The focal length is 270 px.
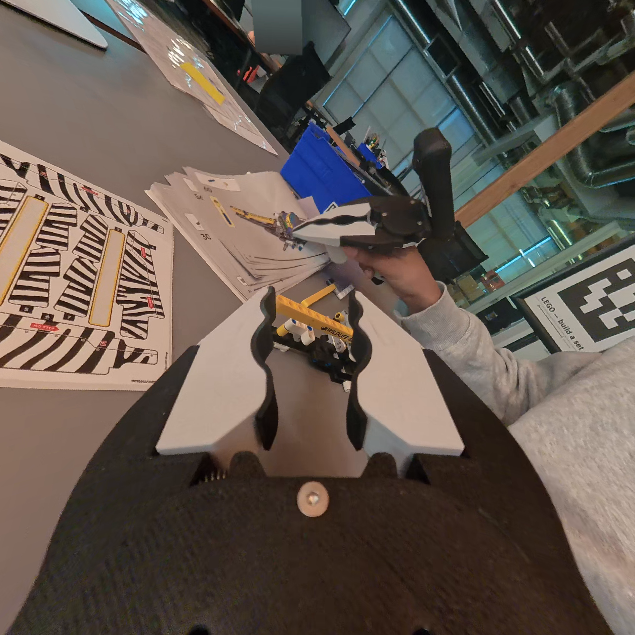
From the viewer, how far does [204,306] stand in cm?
18.7

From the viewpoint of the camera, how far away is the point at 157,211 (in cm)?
20.8

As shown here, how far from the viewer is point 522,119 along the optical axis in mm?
4044

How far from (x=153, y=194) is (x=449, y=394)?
25.2cm

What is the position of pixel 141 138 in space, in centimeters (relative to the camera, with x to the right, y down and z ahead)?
(-16.5, -16.7, 24.9)

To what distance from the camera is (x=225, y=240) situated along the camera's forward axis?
0.820 ft

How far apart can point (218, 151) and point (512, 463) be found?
438 millimetres

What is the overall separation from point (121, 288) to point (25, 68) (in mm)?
199

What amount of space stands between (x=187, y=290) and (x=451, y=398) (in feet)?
0.570

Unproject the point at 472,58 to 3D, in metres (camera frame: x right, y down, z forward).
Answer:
(2.344, -3.917, 4.022)

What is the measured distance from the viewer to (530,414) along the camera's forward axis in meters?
0.287

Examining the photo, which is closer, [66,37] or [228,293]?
[228,293]

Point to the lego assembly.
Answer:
[316,329]

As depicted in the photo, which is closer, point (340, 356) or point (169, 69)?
point (340, 356)

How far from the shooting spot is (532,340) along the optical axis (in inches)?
29.75

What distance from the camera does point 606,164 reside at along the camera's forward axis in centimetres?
298.0

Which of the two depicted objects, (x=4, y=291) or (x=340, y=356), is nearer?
(x=4, y=291)

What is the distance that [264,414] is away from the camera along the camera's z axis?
7.2 centimetres
